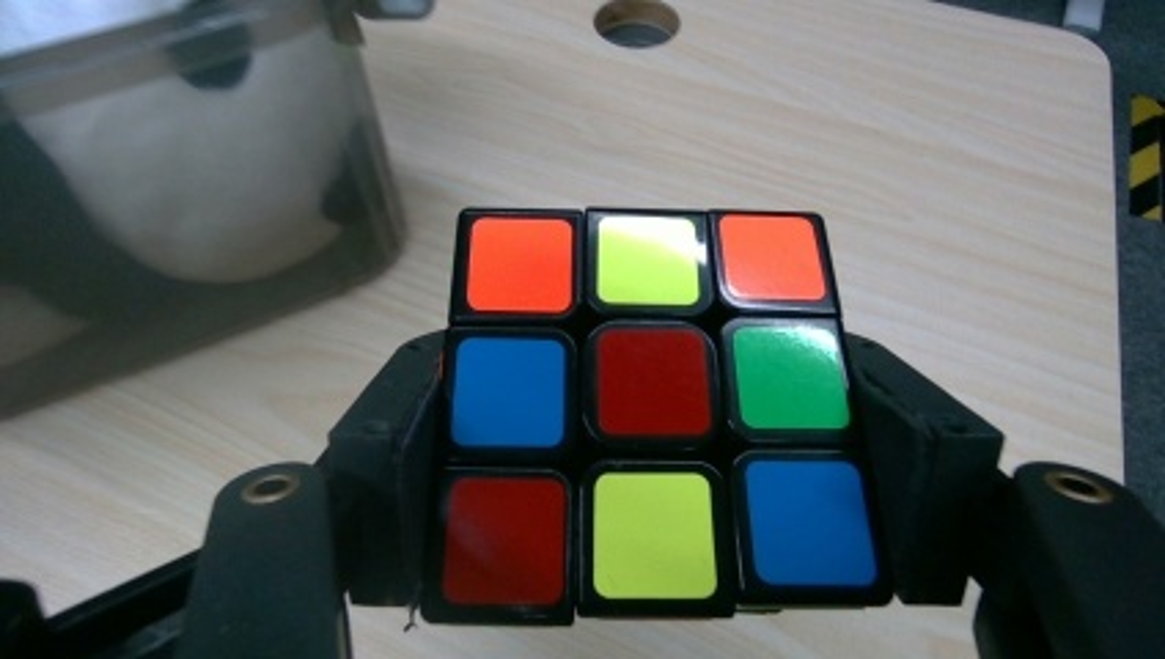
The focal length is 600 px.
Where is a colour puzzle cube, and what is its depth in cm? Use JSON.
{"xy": [652, 484], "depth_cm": 7.9}
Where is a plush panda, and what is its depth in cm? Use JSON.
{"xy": [179, 188], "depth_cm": 17.4}
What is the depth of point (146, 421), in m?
0.224
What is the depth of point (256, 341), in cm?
24.0
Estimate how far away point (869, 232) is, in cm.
26.6
